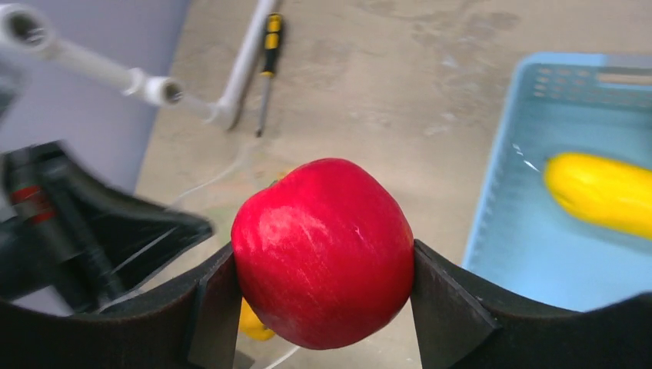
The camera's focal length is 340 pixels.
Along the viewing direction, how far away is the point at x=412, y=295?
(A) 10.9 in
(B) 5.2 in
B
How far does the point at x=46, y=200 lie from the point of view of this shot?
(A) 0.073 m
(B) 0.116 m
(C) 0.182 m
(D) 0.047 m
C
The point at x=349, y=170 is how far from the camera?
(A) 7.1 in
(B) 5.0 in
B
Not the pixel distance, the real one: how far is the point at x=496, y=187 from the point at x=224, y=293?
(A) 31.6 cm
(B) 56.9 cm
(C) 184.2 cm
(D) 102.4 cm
A
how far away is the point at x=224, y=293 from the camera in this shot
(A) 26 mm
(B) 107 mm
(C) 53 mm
B
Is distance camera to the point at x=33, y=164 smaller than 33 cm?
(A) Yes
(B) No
A
